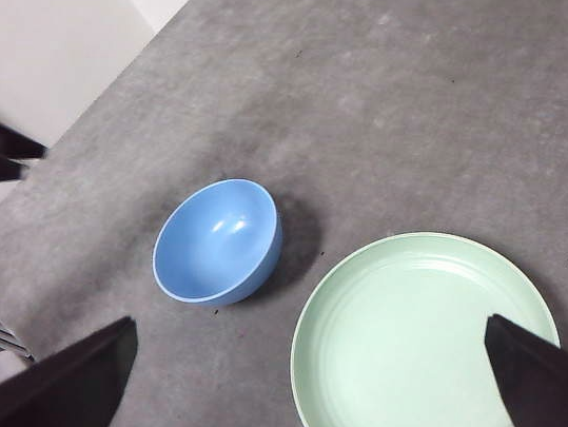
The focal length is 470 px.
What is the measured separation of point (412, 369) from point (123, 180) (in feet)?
1.53

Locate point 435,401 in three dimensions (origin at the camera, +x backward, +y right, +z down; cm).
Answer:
(-34.6, 11.2, 13.9)

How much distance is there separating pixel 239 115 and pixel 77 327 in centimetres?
32.3

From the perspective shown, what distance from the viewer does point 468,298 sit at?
37.5cm

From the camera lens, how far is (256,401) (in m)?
0.41

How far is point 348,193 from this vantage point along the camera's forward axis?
0.49m

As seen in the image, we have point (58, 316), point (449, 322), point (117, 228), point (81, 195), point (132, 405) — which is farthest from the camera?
point (81, 195)

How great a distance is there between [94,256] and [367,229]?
1.143 feet

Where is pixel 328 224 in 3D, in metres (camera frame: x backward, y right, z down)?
(-0.480, 0.045, 0.011)

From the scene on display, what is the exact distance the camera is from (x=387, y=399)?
1.185 feet

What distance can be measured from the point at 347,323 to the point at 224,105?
1.246ft

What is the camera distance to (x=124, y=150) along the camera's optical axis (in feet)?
2.31

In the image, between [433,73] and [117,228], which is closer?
[433,73]

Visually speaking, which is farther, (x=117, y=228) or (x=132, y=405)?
(x=117, y=228)

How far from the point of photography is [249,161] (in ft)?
1.91

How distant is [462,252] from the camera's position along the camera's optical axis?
15.10 inches

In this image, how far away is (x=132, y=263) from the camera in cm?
56.9

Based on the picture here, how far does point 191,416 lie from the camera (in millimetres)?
427

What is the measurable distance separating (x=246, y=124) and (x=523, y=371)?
1.811 feet

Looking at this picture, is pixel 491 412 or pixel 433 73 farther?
pixel 433 73

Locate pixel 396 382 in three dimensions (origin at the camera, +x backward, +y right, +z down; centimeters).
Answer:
(-36.4, 8.7, 13.1)

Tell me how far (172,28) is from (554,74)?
635 mm

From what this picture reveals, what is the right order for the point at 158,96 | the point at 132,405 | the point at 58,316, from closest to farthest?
the point at 132,405 → the point at 58,316 → the point at 158,96
